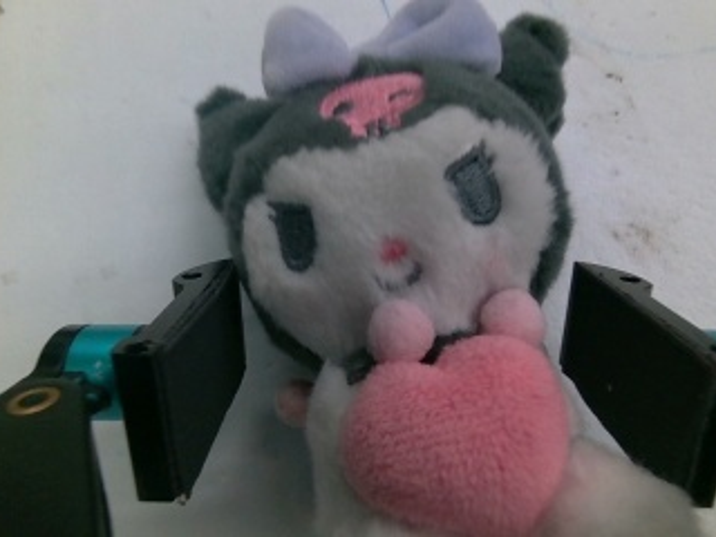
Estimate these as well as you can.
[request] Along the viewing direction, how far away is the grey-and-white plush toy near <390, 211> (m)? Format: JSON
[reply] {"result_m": 0.071}
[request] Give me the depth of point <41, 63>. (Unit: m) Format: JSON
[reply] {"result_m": 0.158}
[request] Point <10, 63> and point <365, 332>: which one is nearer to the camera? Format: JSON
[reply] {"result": "point <365, 332>"}
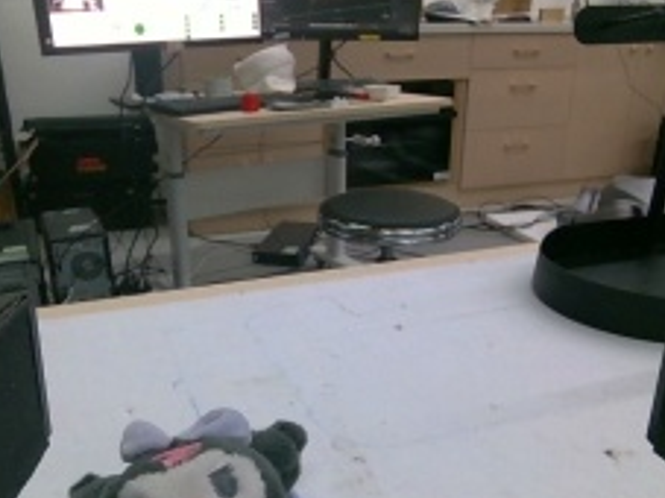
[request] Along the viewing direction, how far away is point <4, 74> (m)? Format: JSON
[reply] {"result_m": 2.710}
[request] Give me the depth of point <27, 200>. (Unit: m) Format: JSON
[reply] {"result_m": 2.637}
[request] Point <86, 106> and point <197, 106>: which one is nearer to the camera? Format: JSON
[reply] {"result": "point <197, 106>"}
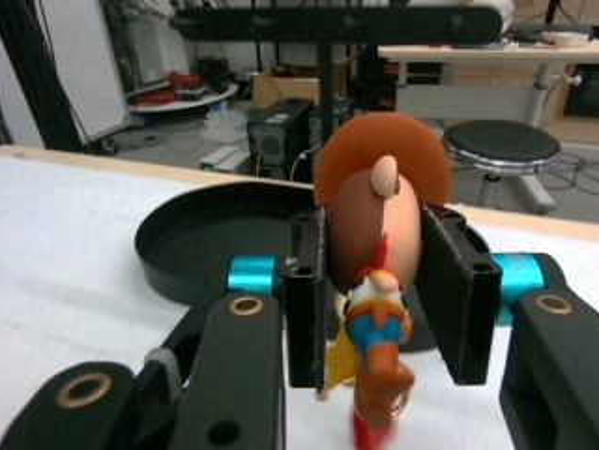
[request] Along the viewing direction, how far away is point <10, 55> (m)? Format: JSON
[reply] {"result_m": 1.230}
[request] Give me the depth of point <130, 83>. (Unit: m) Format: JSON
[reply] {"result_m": 2.787}
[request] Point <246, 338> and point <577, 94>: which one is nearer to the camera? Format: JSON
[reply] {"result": "point <246, 338>"}
